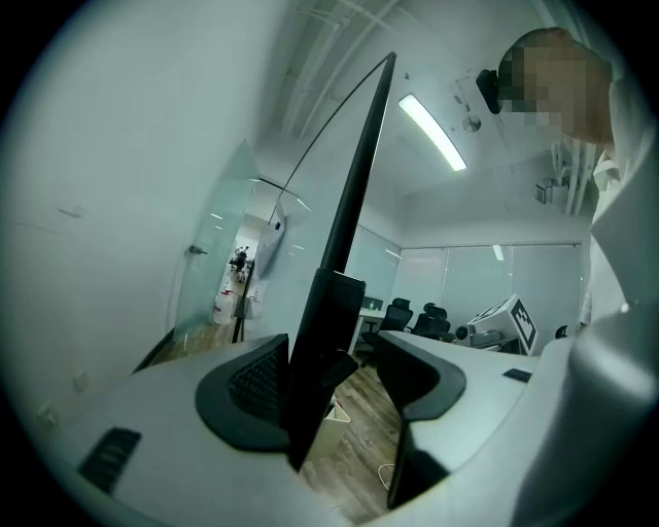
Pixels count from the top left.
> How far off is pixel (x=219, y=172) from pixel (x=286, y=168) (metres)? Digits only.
1.39
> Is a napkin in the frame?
No.
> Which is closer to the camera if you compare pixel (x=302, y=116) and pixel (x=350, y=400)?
pixel (x=350, y=400)
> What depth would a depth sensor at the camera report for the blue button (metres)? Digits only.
Blue button not visible.
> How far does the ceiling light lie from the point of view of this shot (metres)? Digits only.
1.15
